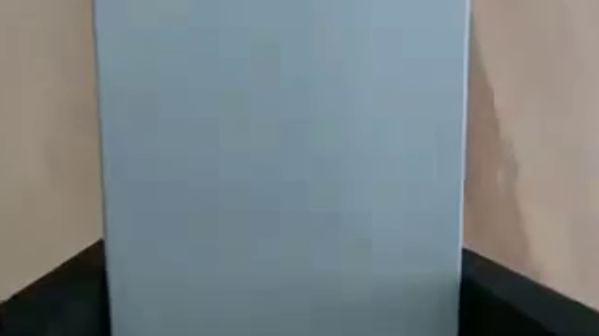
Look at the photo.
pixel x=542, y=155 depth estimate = 26.3 cm
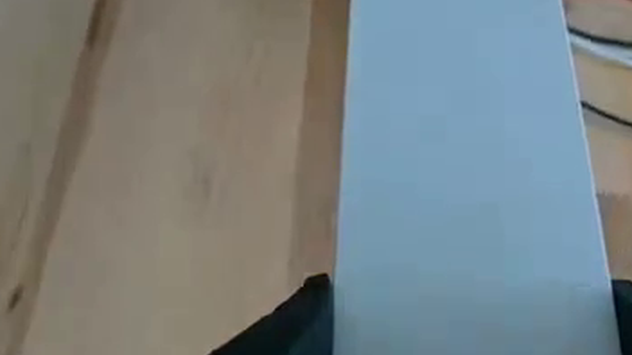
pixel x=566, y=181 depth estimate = 9.6 cm
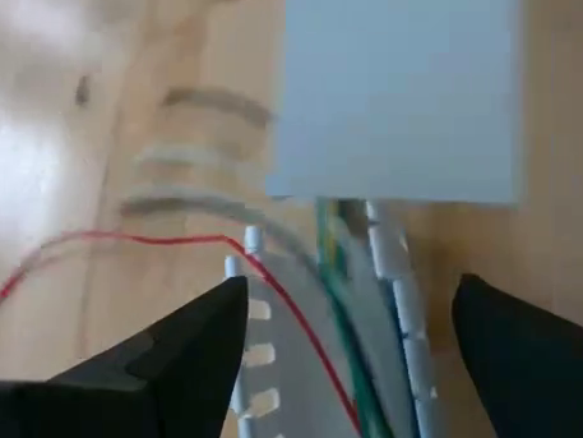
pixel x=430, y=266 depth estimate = 14.3 cm
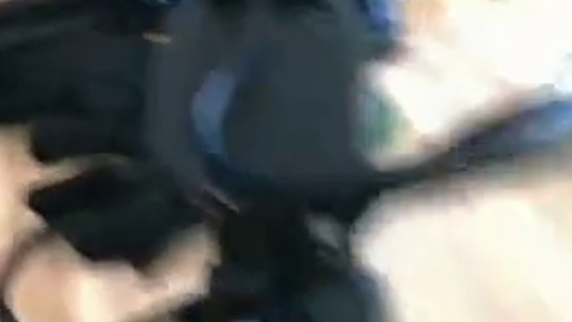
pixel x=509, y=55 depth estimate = 53.6 cm
